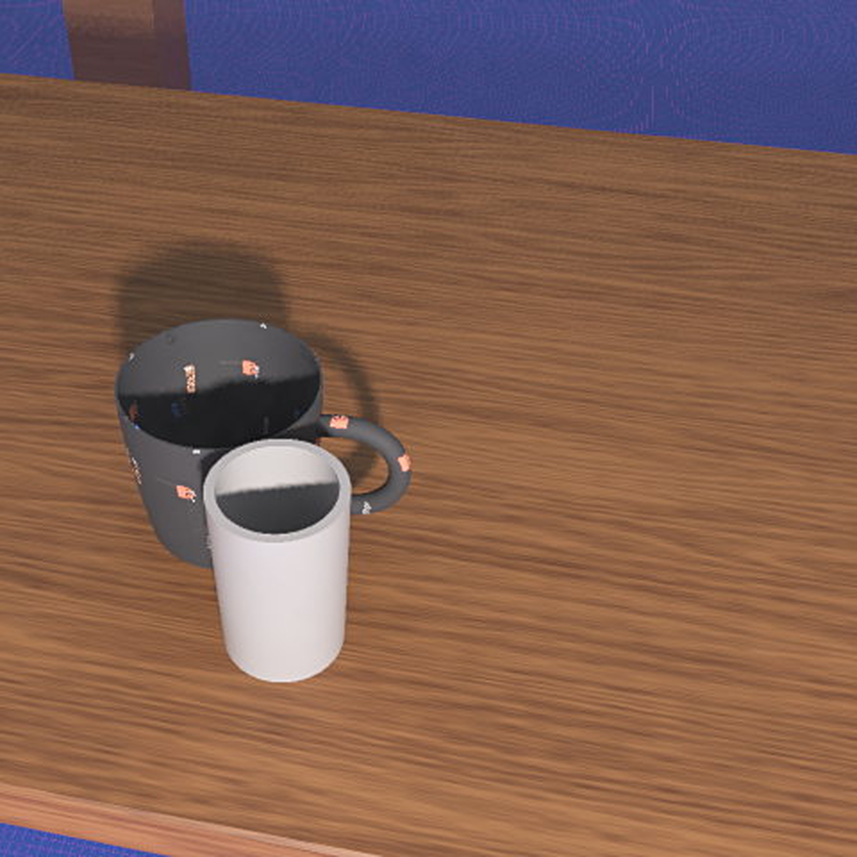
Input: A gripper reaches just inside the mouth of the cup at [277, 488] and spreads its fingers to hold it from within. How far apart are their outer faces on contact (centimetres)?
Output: 4.8
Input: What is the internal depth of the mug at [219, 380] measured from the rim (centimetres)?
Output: 7.6
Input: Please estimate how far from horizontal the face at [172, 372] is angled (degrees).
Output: 87
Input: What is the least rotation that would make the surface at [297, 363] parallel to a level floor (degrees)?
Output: 88
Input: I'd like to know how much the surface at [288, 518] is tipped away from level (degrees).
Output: 89
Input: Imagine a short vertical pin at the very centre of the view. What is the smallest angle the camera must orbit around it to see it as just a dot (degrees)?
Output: 48
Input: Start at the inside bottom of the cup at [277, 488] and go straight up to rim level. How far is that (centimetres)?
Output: 8.6
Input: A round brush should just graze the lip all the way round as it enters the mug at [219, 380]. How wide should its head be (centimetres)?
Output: 8.8
